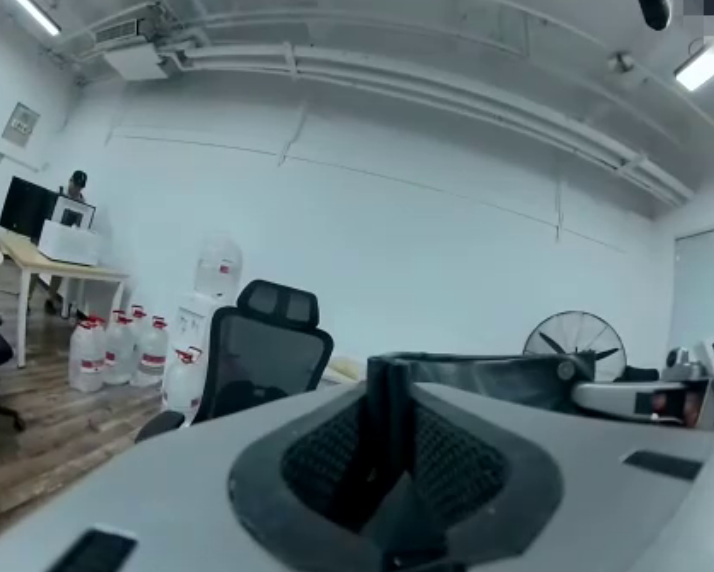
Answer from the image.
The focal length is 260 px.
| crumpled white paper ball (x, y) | No crumpled white paper ball visible. |
| distance pixel x=491, y=272 to pixel x=171, y=175 (metres) | 3.2 |
| pixel x=332, y=294 camera distance (metres) | 2.0 |
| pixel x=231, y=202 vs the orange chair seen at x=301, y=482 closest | Not in the image. |
